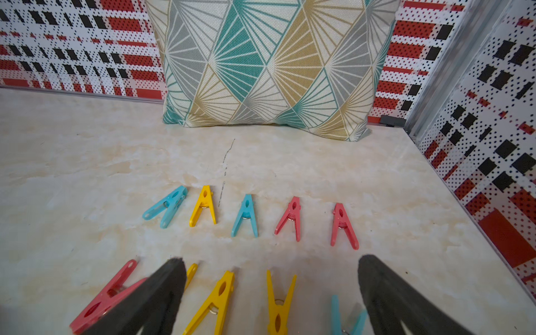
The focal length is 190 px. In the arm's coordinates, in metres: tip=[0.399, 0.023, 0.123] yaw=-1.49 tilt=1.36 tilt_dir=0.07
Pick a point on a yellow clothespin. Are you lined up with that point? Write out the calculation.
Yellow clothespin: pixel (216, 300)
Where the gripper would land if lowered vertically: (262, 332)
Gap right in the image ≈ -0.042 m
Gap up in the image ≈ 0.017 m
Image right, in the arm's axes = (cos(yaw), sin(yaw)) = (cos(-1.49), sin(-1.49)) = (0.081, -0.997)
Image up, in the arm's axes = (-sin(yaw), cos(yaw)) = (0.997, 0.081)
Move = gap right × image right + gap up × image up = -0.042 × (0.081, -0.997) + 0.017 × (0.997, 0.081) = (0.014, 0.043) m
New position = tip + move = (0.399, 0.023) + (0.014, 0.043) = (0.413, 0.066) m
Length of the move = √(0.014² + 0.043²) = 0.045 m
Lined up (within 0.02 m)? 0.045 ≥ 0.02, so no
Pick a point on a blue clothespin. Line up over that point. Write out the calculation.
Blue clothespin: pixel (172, 201)
Where the gripper would land if lowered vertically: (262, 332)
Gap right in the image ≈ -0.121 m
Gap up in the image ≈ 0.117 m
Image right, in the arm's axes = (cos(yaw), sin(yaw)) = (cos(-1.49), sin(-1.49)) = (0.081, -0.997)
Image up, in the arm's axes = (-sin(yaw), cos(yaw)) = (0.997, 0.081)
Move = gap right × image right + gap up × image up = -0.121 × (0.081, -0.997) + 0.117 × (0.997, 0.081) = (0.107, 0.130) m
New position = tip + move = (0.399, 0.023) + (0.107, 0.130) = (0.506, 0.153) m
Length of the move = √(0.107² + 0.130²) = 0.168 m
Lined up before the move (within 0.02 m)? 0.168 ≥ 0.02, so no
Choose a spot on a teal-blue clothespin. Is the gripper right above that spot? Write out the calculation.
Teal-blue clothespin: pixel (246, 213)
Where the gripper would land if lowered vertically: (262, 332)
Gap right in the image ≈ -0.023 m
Gap up in the image ≈ 0.107 m
Image right, in the arm's axes = (cos(yaw), sin(yaw)) = (cos(-1.49), sin(-1.49)) = (0.081, -0.997)
Image up, in the arm's axes = (-sin(yaw), cos(yaw)) = (0.997, 0.081)
Move = gap right × image right + gap up × image up = -0.023 × (0.081, -0.997) + 0.107 × (0.997, 0.081) = (0.105, 0.032) m
New position = tip + move = (0.399, 0.023) + (0.105, 0.032) = (0.504, 0.055) m
Length of the move = √(0.105² + 0.032²) = 0.110 m
Lined up (within 0.02 m)? 0.110 ≥ 0.02, so no
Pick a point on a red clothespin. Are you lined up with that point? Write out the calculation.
Red clothespin: pixel (112, 294)
Where the gripper would land if lowered vertically: (262, 332)
Gap right in the image ≈ -0.140 m
Gap up in the image ≈ 0.021 m
Image right, in the arm's axes = (cos(yaw), sin(yaw)) = (cos(-1.49), sin(-1.49)) = (0.081, -0.997)
Image up, in the arm's axes = (-sin(yaw), cos(yaw)) = (0.997, 0.081)
Move = gap right × image right + gap up × image up = -0.140 × (0.081, -0.997) + 0.021 × (0.997, 0.081) = (0.010, 0.141) m
New position = tip + move = (0.399, 0.023) + (0.010, 0.141) = (0.409, 0.164) m
Length of the move = √(0.010² + 0.141²) = 0.141 m
Lined up (within 0.02 m)? 0.141 ≥ 0.02, so no
